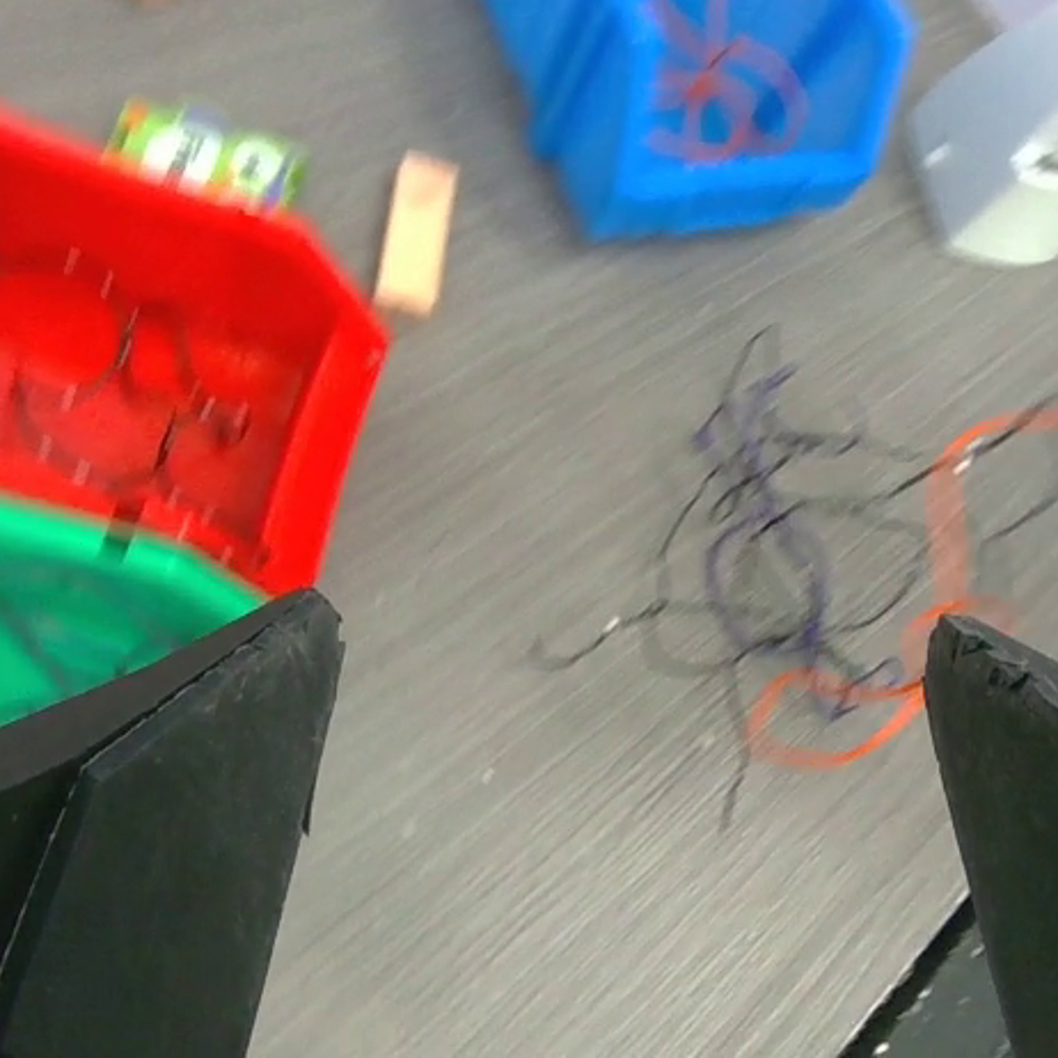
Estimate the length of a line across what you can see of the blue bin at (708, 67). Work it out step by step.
Physical size ≈ 17.6 cm
Opposite edges: (530, 99), (896, 99)
Size in the image = 896 − 530 = 366 px
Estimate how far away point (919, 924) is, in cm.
42.6
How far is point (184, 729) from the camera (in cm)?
9.2
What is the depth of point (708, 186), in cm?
45.2
